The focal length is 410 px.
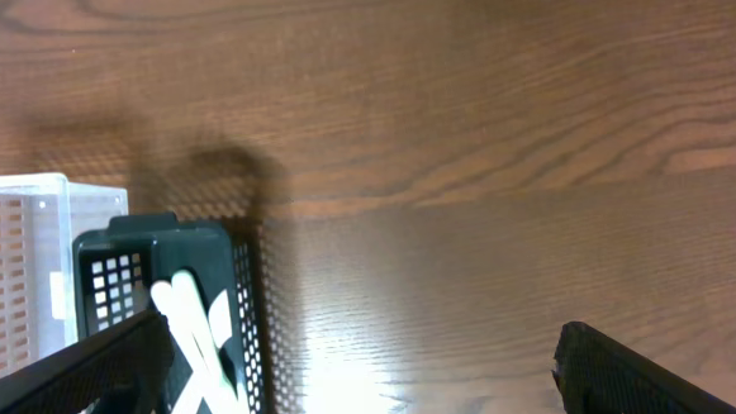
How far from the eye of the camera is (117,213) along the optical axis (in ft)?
1.25

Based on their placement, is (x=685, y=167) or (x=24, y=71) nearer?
(x=685, y=167)

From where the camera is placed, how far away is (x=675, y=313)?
36.9 centimetres

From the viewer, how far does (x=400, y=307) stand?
1.261 ft

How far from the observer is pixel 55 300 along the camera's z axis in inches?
15.90

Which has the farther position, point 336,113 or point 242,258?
point 336,113

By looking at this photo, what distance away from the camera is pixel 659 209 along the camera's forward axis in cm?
36.7

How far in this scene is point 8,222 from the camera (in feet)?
1.20

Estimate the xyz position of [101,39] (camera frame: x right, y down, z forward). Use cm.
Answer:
(-26.4, -16.6, 39.6)

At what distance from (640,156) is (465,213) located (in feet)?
0.53

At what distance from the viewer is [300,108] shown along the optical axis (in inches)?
15.15

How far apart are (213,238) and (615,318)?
0.38 m

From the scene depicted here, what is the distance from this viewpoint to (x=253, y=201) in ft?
1.28

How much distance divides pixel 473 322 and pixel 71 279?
341mm

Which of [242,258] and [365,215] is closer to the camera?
[242,258]

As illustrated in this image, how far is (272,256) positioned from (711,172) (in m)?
0.40

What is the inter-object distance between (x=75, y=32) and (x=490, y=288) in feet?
1.56

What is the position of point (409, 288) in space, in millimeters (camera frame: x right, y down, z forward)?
(38, 75, 383)

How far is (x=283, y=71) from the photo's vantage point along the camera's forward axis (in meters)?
0.39

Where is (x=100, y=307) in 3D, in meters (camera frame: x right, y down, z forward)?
(-0.219, 0.082, 0.331)

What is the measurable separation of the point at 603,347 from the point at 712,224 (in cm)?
38.4
